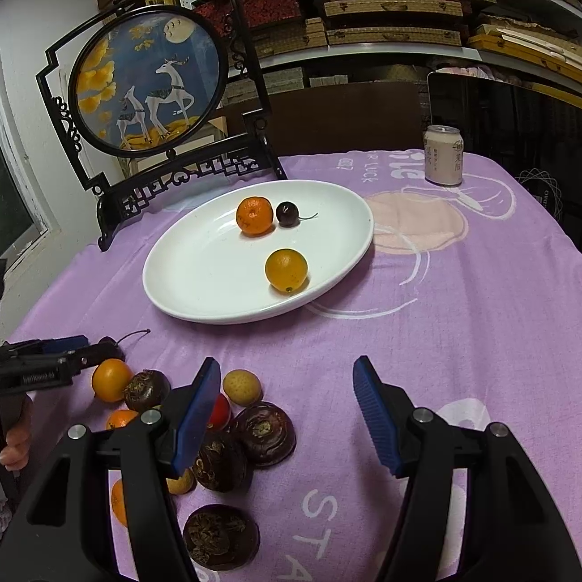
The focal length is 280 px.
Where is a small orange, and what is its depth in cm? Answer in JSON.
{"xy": [253, 217], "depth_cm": 30.6}
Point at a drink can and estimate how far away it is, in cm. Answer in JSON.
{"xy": [442, 140], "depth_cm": 31.3}
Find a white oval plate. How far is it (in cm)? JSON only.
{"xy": [203, 271], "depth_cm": 29.8}
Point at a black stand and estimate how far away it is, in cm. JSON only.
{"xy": [246, 152], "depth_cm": 47.6}
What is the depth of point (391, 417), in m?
0.076
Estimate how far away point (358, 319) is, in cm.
21.5
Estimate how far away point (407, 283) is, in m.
0.230
